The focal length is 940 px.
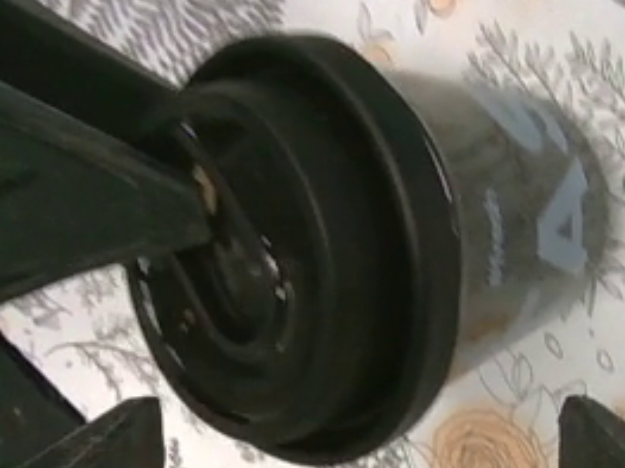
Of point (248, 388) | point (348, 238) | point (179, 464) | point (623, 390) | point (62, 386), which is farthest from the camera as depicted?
point (62, 386)

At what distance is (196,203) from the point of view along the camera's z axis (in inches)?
7.29

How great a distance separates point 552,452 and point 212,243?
13.2 centimetres

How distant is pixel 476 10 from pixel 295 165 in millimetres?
122

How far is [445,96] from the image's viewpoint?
215 millimetres

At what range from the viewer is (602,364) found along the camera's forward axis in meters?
0.251

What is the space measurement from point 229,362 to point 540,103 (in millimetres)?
117

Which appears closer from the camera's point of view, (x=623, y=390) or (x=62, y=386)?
(x=623, y=390)

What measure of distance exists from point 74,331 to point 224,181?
0.242 metres

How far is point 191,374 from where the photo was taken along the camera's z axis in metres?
0.200

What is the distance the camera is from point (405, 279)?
171mm

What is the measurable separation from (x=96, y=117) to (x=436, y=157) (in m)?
0.085

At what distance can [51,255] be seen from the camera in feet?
0.610

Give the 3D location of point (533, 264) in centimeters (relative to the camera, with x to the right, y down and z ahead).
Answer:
(5.1, 0.7, 21.3)

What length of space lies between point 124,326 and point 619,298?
0.207 metres

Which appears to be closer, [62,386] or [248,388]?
[248,388]

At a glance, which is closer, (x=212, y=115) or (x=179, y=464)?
(x=212, y=115)

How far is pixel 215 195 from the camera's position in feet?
0.599

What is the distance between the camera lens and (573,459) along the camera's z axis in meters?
0.134

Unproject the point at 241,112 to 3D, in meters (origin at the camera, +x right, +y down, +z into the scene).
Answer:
(-0.013, -0.022, 0.172)

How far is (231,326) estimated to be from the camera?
0.616 ft

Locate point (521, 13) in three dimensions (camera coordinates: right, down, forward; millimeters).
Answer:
(57, -60, 256)

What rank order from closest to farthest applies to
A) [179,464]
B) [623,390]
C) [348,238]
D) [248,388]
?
[348,238] < [248,388] < [623,390] < [179,464]
